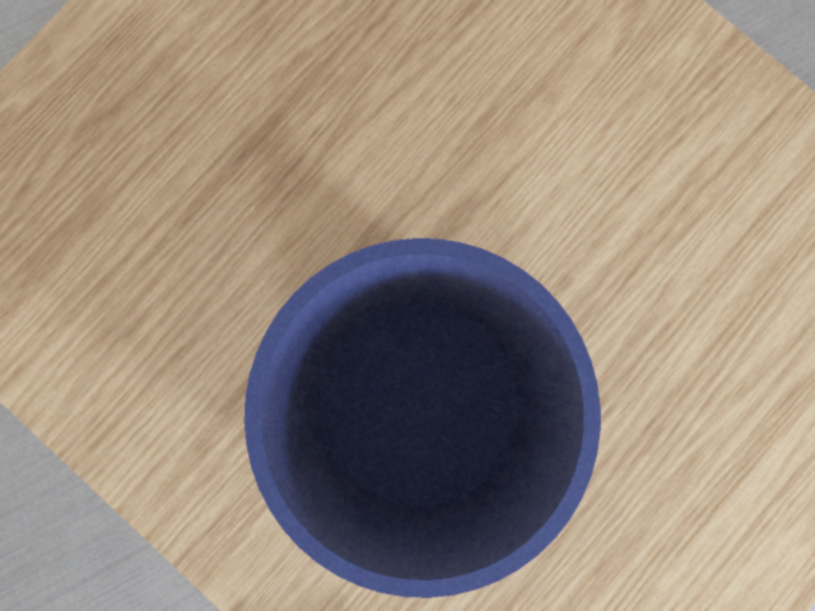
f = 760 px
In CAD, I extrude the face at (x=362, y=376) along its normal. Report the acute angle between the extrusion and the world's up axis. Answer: 0°
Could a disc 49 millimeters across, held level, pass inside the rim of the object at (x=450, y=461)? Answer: yes
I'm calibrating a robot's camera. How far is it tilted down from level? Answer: 84°
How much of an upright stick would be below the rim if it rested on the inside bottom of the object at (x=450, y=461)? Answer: 94 millimeters
